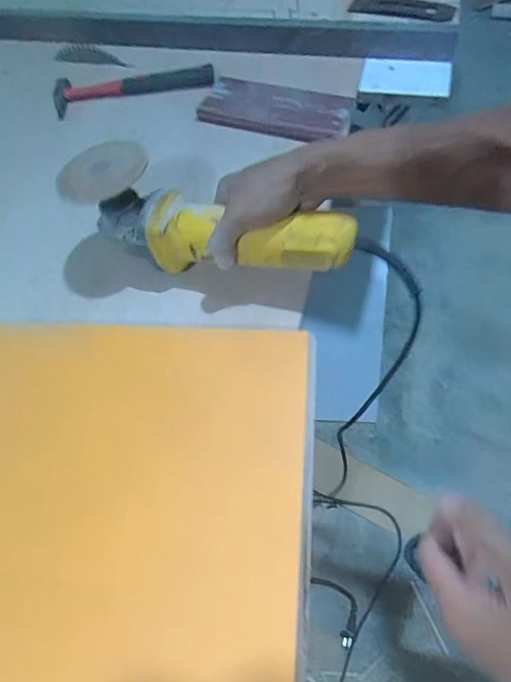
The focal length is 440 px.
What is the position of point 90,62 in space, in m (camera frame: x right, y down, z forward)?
(-0.267, -0.449, 0.715)

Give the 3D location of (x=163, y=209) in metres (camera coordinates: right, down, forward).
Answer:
(-0.089, -0.128, 0.431)

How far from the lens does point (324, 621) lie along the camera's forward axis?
0.991 m

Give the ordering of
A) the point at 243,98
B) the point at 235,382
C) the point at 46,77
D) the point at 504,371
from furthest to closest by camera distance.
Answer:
the point at 504,371 → the point at 46,77 → the point at 243,98 → the point at 235,382

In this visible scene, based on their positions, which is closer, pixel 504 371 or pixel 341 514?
pixel 341 514

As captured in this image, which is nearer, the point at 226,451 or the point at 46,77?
the point at 226,451

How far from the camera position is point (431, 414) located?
47.68 inches

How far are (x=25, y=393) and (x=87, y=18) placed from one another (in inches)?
25.48

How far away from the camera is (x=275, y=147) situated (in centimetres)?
58.8

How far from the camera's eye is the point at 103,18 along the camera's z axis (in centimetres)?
71.9

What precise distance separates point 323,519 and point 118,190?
0.931 meters

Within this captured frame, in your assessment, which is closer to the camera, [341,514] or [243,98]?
[243,98]

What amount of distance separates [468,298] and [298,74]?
90.5 cm

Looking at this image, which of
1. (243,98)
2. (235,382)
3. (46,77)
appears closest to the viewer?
(235,382)

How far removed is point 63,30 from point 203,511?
0.808m

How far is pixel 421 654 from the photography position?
958mm

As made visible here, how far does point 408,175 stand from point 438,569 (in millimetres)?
279

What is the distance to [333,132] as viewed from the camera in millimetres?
551

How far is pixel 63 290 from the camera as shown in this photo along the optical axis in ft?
1.614

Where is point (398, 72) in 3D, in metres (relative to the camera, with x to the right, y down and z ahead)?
(0.198, -0.371, 0.613)

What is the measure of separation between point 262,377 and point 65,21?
0.717 m

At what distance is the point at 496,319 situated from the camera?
1303mm

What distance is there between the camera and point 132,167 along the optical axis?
398 mm
